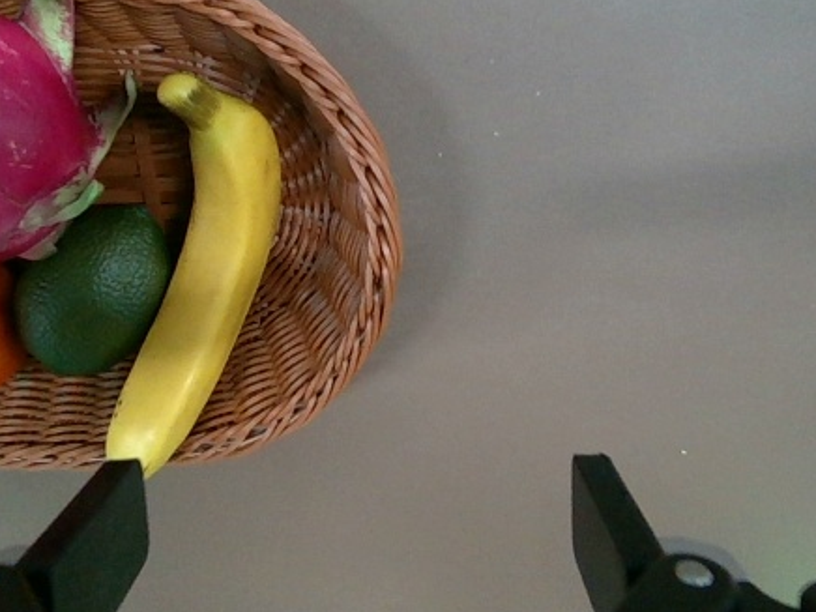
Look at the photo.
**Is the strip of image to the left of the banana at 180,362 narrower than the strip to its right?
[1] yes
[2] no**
[1]

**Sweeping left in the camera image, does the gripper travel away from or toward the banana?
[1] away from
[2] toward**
[2]

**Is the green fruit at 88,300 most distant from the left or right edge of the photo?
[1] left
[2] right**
[2]

